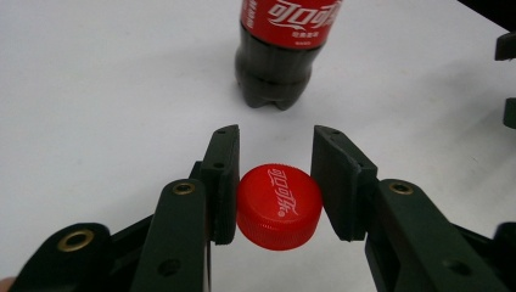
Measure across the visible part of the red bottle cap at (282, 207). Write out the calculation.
Actual size ≈ 2.6 cm
Edges: (237, 207), (320, 207)
Apparent size = 320 - 237 = 83 px
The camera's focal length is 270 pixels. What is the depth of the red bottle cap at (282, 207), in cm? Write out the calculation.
Distance = focal length * actual size / apparent size = 270 * 2.6 / 83 = 8.5 cm
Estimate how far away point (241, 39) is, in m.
0.181
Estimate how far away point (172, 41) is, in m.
0.251
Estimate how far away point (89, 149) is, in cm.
17.7
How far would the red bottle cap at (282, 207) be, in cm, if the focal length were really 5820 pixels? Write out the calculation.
Distance = focal length * actual size / apparent size = 5820 * 2.6 / 83 = 182.3 cm
